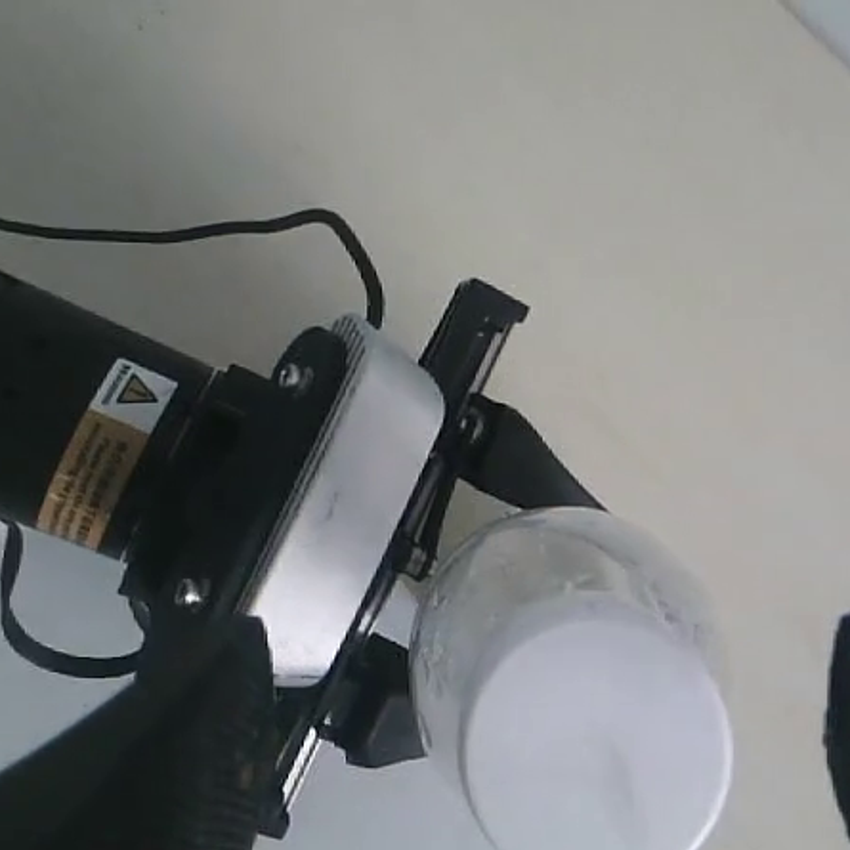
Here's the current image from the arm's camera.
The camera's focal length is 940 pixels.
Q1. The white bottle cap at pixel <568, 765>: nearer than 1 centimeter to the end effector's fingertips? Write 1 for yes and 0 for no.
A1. 0

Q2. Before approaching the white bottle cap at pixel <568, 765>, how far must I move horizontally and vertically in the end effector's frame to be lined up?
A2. 0.2 cm to the right, then 2.2 cm down

